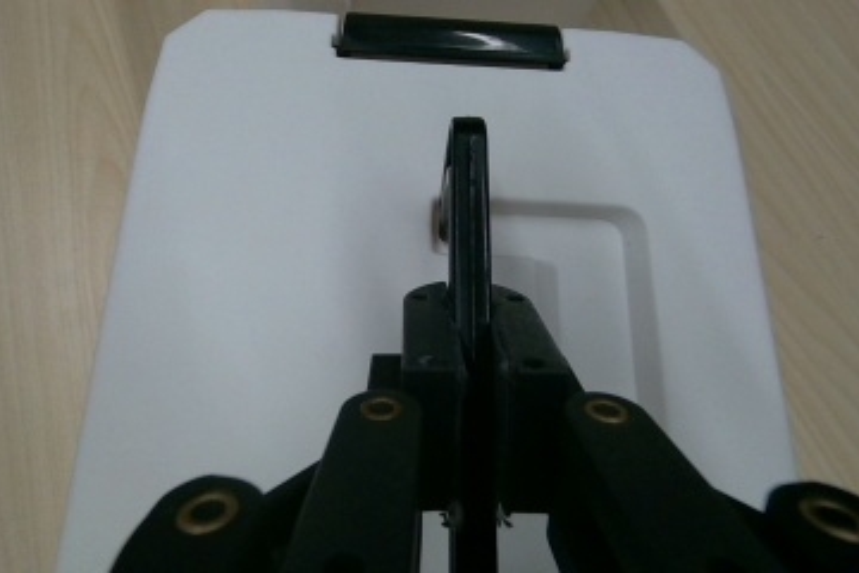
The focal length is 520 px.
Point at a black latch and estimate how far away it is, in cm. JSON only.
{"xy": [449, 39], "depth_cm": 14.3}
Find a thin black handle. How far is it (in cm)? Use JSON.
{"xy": [468, 180], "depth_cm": 9.8}
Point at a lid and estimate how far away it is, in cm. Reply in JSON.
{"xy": [263, 297], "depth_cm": 11.2}
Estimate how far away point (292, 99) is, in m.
0.135
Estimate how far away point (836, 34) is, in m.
0.316
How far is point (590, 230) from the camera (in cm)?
13.6
